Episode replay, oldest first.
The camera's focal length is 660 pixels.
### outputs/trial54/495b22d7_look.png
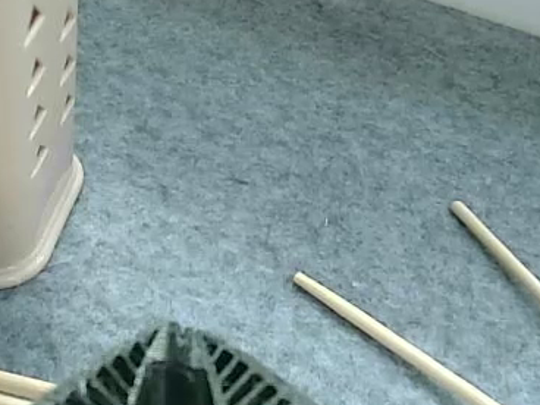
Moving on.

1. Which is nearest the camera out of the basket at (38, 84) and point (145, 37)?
The basket at (38, 84).
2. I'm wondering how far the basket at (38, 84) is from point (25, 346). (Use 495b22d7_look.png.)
8.4 cm.
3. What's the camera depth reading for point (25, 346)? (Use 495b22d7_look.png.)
20.6 cm.
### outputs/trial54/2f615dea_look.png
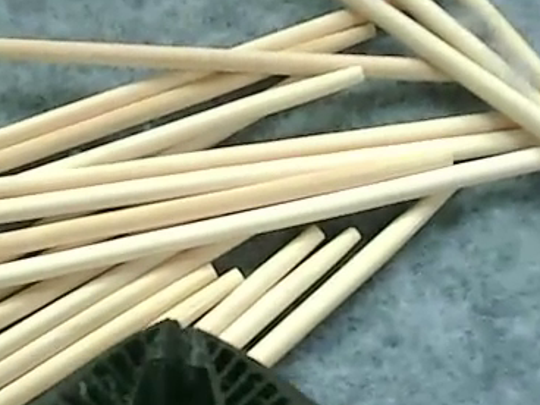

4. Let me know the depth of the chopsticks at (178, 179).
15.7 cm.
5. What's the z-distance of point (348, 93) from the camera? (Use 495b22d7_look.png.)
34.2 cm.
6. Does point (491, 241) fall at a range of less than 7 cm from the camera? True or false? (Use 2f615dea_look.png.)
False.
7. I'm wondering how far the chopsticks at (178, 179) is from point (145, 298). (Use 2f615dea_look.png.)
2.9 cm.
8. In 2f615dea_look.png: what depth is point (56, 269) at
15.1 cm.
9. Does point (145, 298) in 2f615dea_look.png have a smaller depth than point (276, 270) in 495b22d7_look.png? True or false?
True.
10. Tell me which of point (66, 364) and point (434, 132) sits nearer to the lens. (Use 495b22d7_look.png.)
Point (66, 364).
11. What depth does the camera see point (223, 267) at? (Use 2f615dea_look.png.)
15.5 cm.
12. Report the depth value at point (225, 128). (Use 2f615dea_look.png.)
16.3 cm.
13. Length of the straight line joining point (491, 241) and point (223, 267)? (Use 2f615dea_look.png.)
6.2 cm.
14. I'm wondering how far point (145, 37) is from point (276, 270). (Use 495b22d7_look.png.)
15.5 cm.
